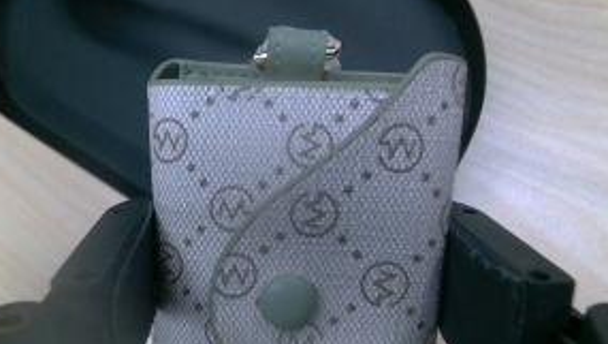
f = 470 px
1. Give the depth of the spot at 67,161 relative to the camera.
(A) 254 millimeters (B) 406 millimeters
(A)
2. Kindly provide the distance between the spot at 139,28 and the grey patterned key pouch at 297,255.
(A) 887 millimeters (B) 438 millimeters (C) 1797 millimeters (D) 216 millimeters
(D)
3. Distance from camera: which is greater, the spot at 372,16 or the grey patterned key pouch at 297,255?
(A) the spot at 372,16 (B) the grey patterned key pouch at 297,255
(A)
4. How far is the spot at 30,223 to the spot at 372,16?
(A) 150 millimeters (B) 219 millimeters
(B)
5. The spot at 139,28 or the spot at 282,133: which one is nearer the camera?
(A) the spot at 282,133 (B) the spot at 139,28
(A)
6. Depth to the spot at 30,223, please.
(A) 542 millimeters (B) 255 millimeters
(B)
7. Depth of the spot at 152,48 from the viewer?
(A) 248 millimeters (B) 140 millimeters
(A)
8. Give me the range from the camera to the spot at 314,24.
(A) 226 millimeters (B) 416 millimeters
(A)
